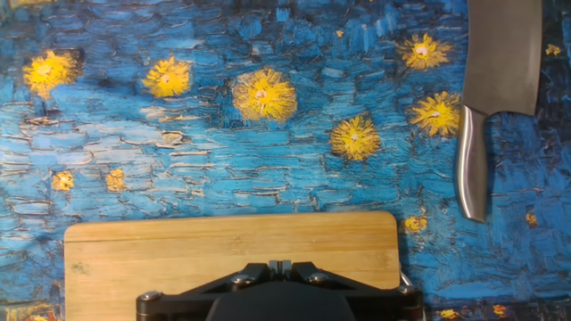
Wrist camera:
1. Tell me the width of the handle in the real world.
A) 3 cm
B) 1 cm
A
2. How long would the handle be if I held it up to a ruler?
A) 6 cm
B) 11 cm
B
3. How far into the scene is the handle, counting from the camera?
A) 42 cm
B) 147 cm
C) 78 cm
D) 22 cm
A
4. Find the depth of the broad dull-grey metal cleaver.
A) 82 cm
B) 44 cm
B
